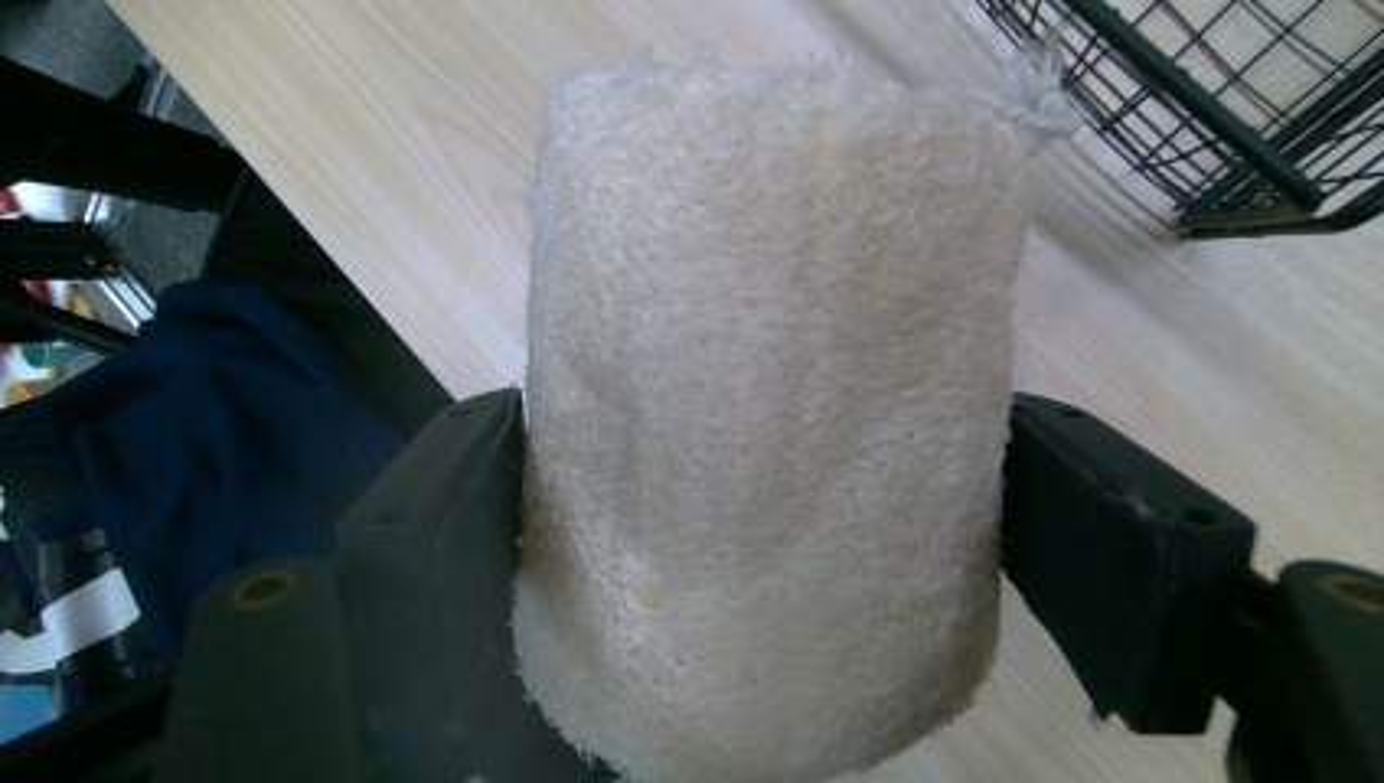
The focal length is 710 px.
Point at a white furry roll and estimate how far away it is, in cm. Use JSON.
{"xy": [781, 210], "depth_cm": 6.6}
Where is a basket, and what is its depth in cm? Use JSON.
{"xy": [1274, 86], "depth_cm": 16.1}
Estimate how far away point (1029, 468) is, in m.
0.09
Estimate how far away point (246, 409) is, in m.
0.34
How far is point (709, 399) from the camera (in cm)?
7.1
